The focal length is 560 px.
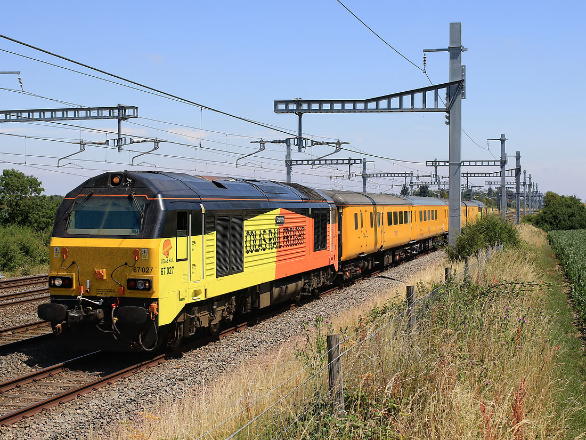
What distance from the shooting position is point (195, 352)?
1058 centimetres

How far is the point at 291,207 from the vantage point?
1445 centimetres

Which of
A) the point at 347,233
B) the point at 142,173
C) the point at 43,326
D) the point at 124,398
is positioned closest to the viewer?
the point at 124,398

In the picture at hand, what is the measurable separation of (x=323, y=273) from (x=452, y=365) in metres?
11.1

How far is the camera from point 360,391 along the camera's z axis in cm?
554

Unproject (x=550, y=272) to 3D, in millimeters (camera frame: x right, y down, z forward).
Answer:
(11232, 2301, 24355)

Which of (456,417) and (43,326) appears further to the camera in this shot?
(43,326)

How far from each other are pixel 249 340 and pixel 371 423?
6717 mm

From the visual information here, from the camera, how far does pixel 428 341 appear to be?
725 cm

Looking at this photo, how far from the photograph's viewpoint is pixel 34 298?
15619 mm

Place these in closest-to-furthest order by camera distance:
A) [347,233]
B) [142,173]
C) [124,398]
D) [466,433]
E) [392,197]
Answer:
[466,433], [124,398], [142,173], [347,233], [392,197]

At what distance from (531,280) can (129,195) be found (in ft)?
29.8

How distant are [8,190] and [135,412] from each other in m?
44.9

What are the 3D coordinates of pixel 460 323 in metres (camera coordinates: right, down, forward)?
(2.38, 1.47, 7.93)

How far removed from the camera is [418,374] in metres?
6.01

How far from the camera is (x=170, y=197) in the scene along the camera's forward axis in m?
9.57

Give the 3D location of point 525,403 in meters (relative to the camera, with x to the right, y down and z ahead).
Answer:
(2.61, 2.06, 6.27)

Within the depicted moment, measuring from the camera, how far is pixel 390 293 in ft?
48.0

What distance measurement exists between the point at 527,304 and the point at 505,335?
2759 millimetres

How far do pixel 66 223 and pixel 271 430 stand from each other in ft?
20.7

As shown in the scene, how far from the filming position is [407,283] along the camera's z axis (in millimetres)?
18714

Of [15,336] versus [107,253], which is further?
[15,336]

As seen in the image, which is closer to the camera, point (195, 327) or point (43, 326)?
point (195, 327)
